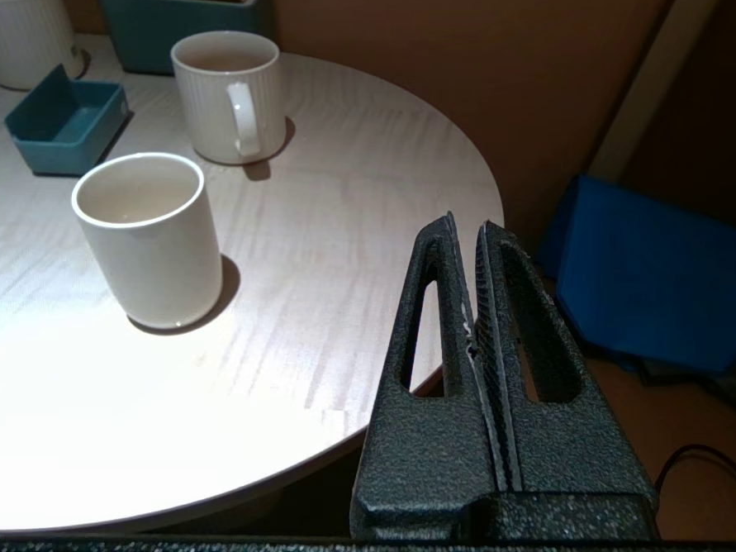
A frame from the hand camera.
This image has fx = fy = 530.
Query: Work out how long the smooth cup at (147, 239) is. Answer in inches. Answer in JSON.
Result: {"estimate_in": 4.6}
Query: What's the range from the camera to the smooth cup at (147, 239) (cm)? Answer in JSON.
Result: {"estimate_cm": 30.2}
